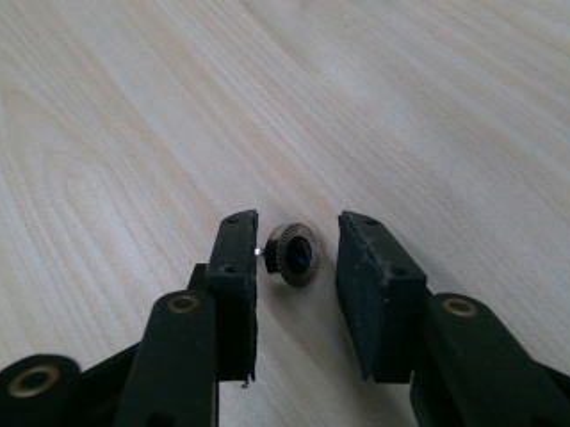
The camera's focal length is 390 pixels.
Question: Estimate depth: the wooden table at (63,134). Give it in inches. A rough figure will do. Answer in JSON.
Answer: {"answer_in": 6}

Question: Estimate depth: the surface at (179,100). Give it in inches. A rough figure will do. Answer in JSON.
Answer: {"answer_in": 5}

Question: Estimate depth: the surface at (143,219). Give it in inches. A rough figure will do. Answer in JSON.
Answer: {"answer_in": 5}

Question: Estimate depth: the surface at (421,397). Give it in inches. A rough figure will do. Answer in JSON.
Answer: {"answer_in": 3}

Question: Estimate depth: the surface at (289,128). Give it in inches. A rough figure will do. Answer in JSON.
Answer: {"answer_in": 5}

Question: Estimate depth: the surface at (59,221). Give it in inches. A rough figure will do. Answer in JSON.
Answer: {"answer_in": 5}

